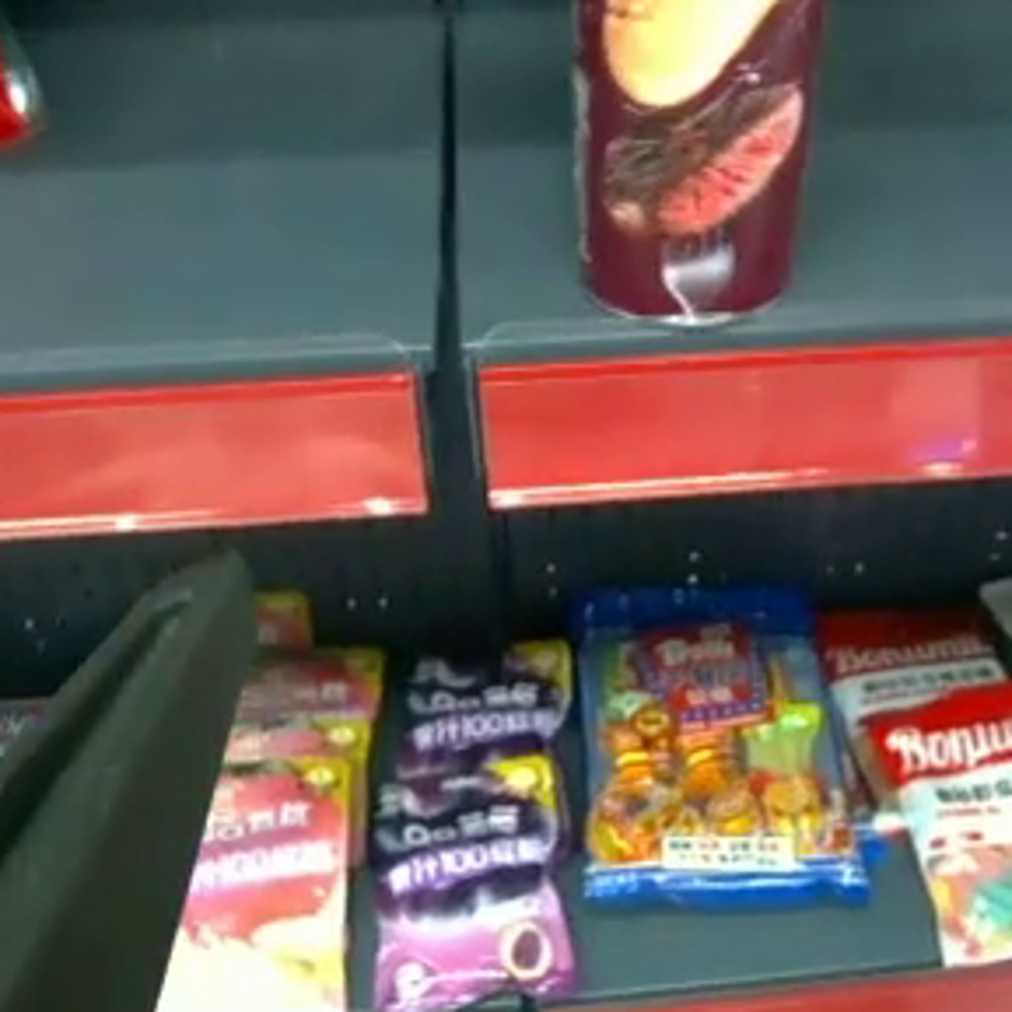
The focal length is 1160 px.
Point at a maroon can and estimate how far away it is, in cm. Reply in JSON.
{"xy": [695, 68], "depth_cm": 28.4}
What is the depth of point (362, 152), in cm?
42.7
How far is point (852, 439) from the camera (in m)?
0.338
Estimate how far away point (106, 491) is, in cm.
33.0
